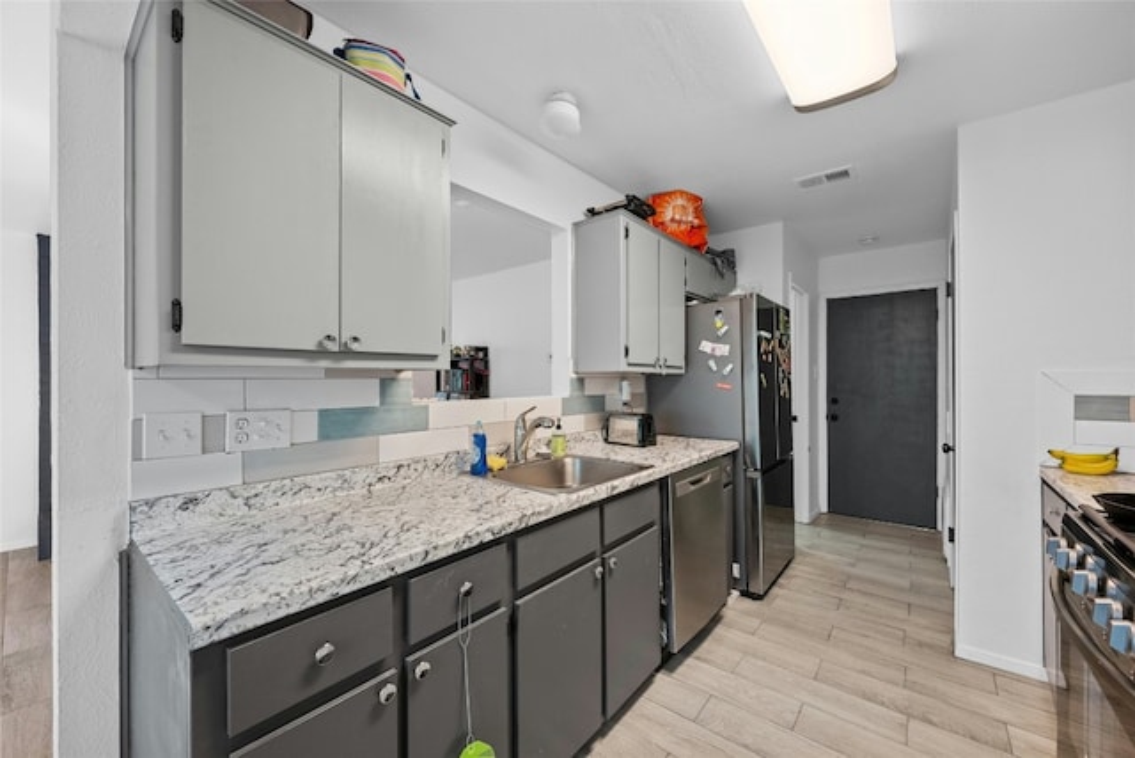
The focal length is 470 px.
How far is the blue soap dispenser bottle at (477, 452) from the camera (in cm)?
189.3
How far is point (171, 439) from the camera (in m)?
1.225
